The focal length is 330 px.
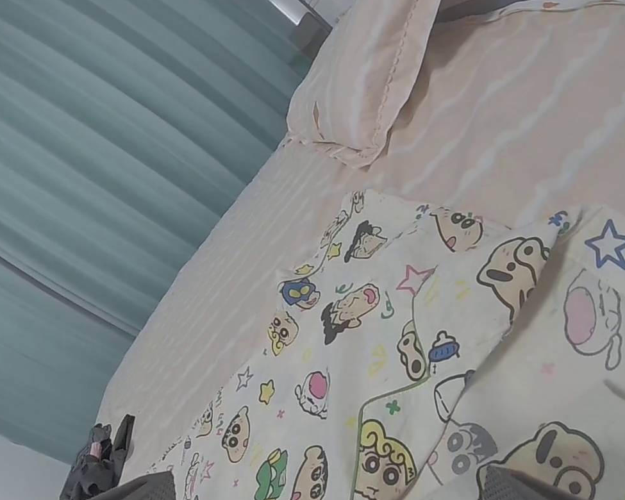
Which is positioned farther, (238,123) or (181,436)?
(238,123)

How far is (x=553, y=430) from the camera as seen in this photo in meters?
0.101

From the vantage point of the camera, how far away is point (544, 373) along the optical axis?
13.6cm

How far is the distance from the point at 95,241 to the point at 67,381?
963 mm

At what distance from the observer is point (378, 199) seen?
31.5 cm

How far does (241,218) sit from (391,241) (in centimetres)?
76.1

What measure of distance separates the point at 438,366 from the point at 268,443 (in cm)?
17.6

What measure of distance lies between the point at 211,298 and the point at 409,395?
0.590 meters

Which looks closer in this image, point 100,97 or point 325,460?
point 325,460

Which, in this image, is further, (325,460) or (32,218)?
(32,218)

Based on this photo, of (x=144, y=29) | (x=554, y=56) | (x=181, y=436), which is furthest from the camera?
(x=144, y=29)

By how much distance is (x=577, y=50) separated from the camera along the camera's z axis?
0.845 feet

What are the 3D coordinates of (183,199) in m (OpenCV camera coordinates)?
(-0.621, -0.254, 1.561)

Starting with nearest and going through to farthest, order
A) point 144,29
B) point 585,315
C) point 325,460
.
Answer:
point 585,315 → point 325,460 → point 144,29

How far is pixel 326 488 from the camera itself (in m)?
0.174

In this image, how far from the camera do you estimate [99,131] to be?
1365mm

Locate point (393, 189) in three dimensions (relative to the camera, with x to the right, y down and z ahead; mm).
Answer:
(89, -69, 366)

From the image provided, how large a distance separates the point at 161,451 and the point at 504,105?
0.649 meters

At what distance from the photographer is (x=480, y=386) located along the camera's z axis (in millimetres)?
152

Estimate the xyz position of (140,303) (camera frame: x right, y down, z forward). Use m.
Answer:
(-0.935, 0.263, 1.662)

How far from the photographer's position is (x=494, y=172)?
25.6cm

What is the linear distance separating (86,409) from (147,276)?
43.13 inches

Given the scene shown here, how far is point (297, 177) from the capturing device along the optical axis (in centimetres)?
71.2
